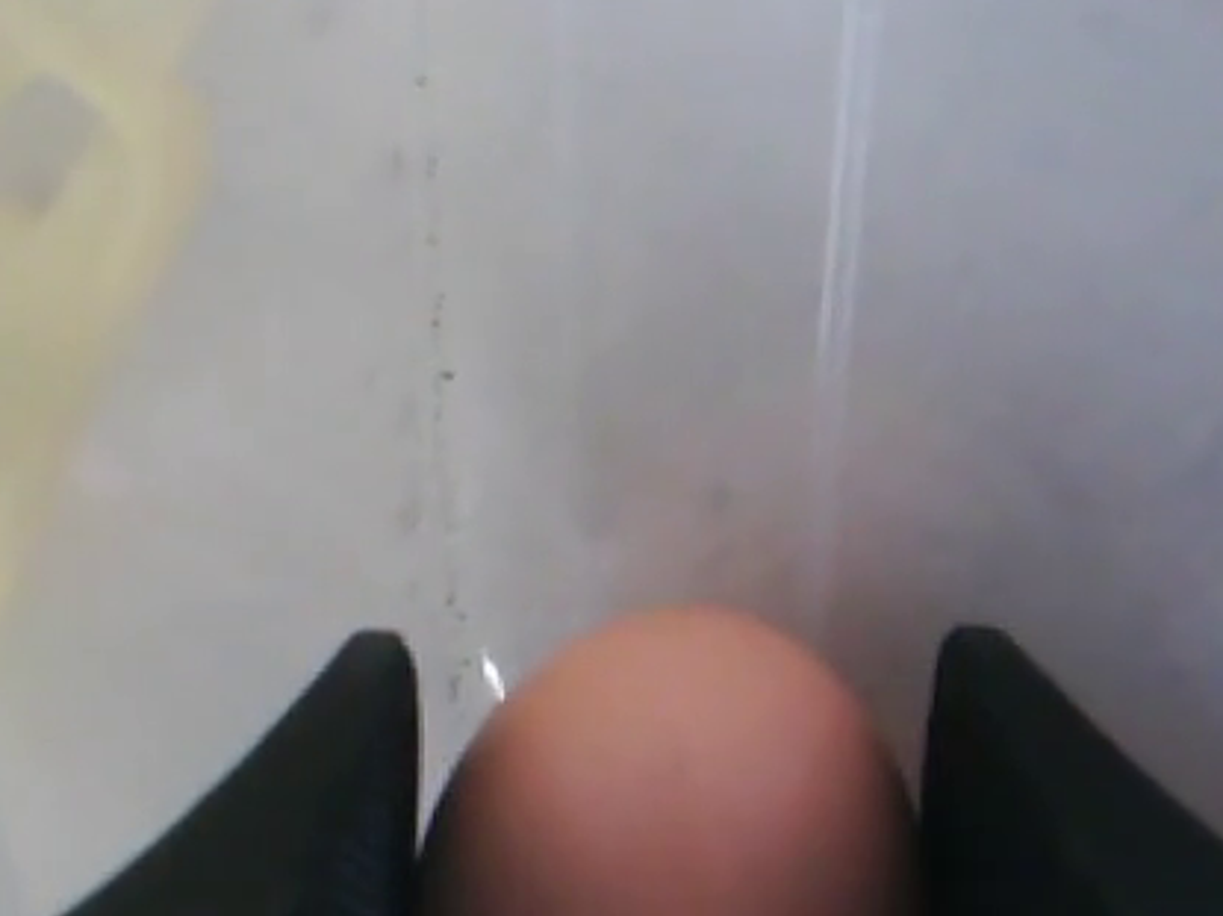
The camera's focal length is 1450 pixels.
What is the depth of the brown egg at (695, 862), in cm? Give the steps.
True size ~ 3.6 cm
Opposite edges: (422, 862), (915, 862)
Size in the image = 915 - 422 = 493 px
Depth = focal length * true size / size in the image = 1450 * 3.6 / 493 = 10.6 cm
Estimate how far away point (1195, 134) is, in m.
0.105
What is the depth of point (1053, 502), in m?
0.121
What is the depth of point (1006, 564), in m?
0.125
